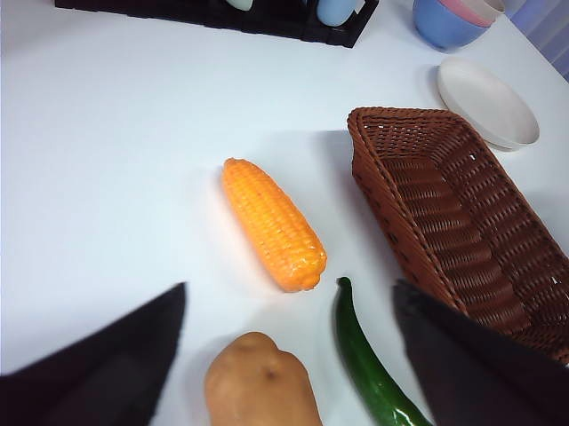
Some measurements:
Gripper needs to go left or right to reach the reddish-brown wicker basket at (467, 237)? Right.
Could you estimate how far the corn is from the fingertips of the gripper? 0.185 metres.
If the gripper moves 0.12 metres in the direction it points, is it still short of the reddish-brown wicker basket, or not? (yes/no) Yes.
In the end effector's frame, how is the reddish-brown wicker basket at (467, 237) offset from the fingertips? Right 0.195 metres, down 0.111 metres, forward 0.298 metres.
